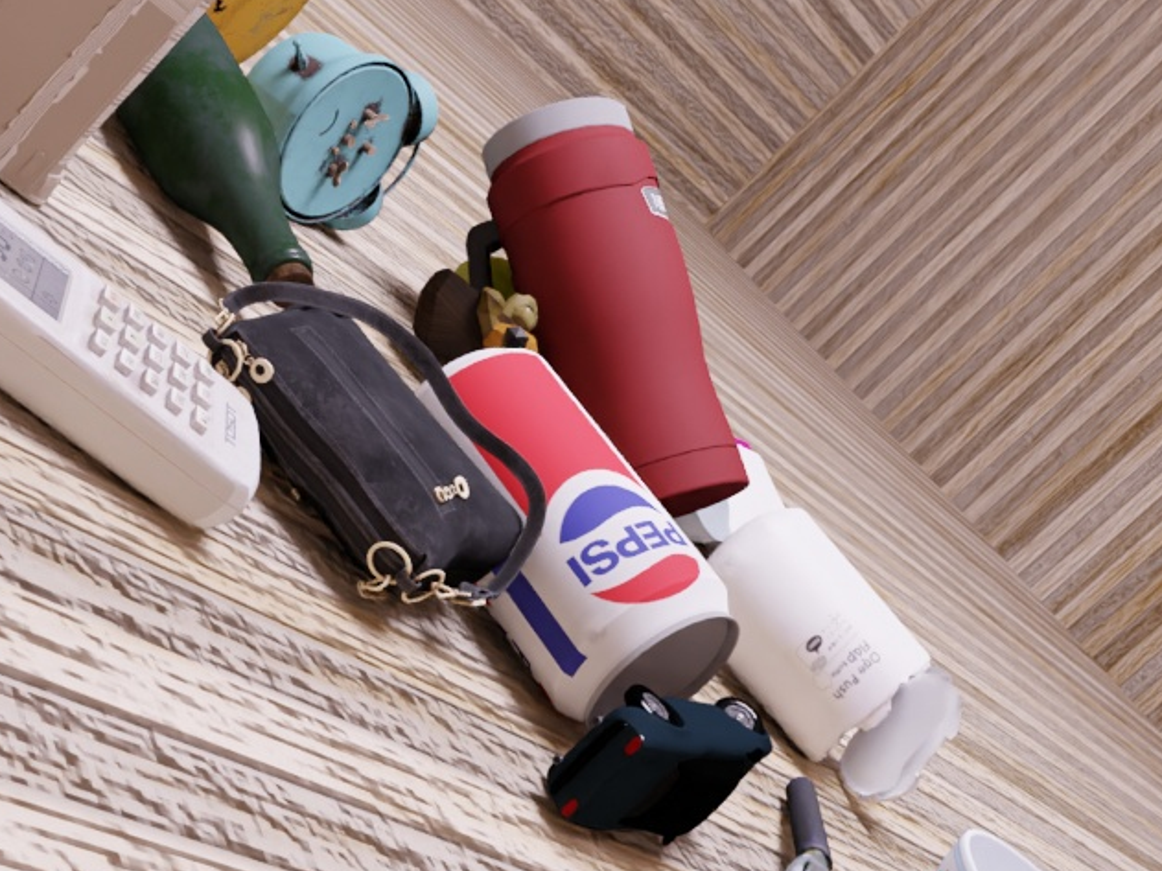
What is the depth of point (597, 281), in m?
0.78
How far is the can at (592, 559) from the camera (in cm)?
59.3
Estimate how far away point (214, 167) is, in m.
0.65
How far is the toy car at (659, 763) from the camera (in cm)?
53.3
